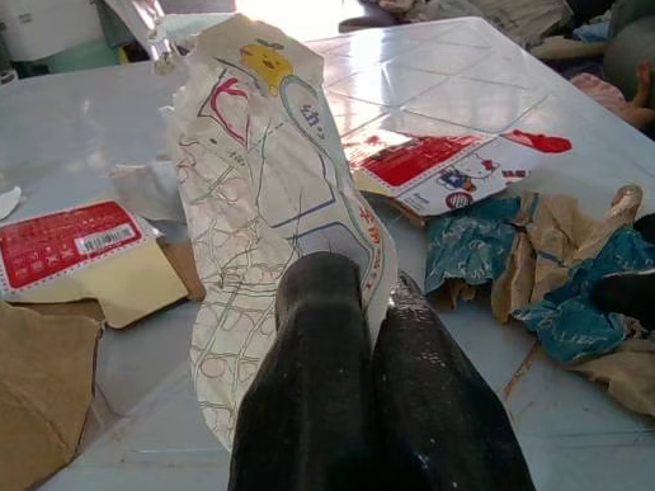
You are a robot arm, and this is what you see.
How do pixel 206,74 and pixel 179,442 compare, which is closer to the camera? Tell me briefly.

Closer: pixel 206,74

Give me the range from the camera to pixel 399,341. Tell me briefly.

Roughly 6.9 centimetres.

What is the depth separation between pixel 213,232 and pixel 611,180, the farther of the two? Tell me briefly.

Something like 18.4 centimetres.

depth check: pixel 98,423 vs pixel 46,286, which is farther
Answer in a sentence.

Pixel 46,286 lies farther out.

